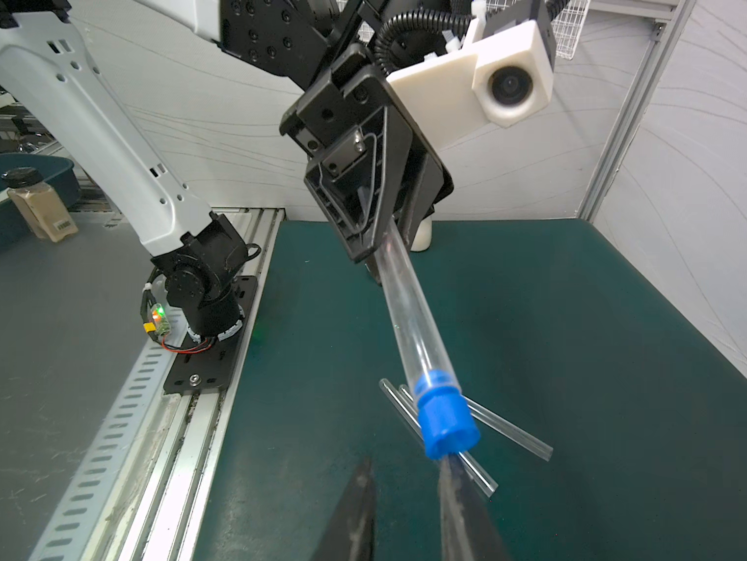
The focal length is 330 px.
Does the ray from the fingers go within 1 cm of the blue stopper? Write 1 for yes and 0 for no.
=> 0
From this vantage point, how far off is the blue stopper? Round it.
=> 9 cm.
